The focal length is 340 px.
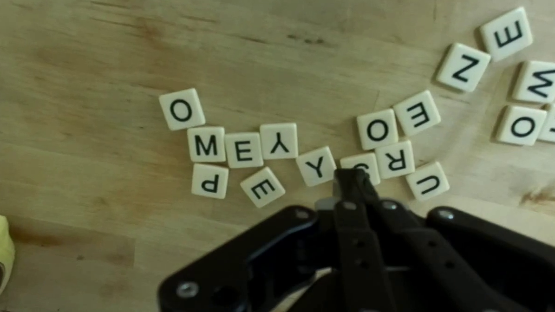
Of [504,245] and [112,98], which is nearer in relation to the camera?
[504,245]

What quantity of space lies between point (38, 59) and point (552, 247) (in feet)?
0.736

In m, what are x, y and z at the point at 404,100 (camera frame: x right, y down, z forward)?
(0.064, -0.028, 0.170)

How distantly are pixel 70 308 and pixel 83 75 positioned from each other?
6.19 inches

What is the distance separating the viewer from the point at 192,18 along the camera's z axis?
0.160 metres

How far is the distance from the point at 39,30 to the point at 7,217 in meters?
0.114

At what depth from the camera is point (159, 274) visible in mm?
216

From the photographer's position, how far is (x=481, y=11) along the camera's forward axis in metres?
0.153

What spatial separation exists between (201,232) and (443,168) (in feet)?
0.465

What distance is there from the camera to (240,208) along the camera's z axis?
196 millimetres

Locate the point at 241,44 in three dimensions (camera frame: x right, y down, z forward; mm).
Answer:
(-17, -53, 164)

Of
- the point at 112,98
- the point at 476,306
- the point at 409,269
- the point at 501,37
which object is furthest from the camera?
the point at 112,98

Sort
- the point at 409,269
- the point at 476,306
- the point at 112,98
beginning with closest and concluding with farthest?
the point at 476,306
the point at 409,269
the point at 112,98

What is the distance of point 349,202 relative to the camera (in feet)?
0.423

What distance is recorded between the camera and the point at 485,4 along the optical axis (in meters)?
0.152

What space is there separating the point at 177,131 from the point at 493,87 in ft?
0.531

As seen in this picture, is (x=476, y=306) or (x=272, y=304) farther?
(x=272, y=304)

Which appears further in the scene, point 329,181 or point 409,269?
point 329,181

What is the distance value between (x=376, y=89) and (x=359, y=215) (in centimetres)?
7.6

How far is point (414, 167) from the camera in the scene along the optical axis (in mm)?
180

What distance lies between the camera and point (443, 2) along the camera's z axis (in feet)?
0.501

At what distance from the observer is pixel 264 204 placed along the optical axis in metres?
0.190

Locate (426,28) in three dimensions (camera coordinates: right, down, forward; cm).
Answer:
(6.9, -5.9, 15.7)
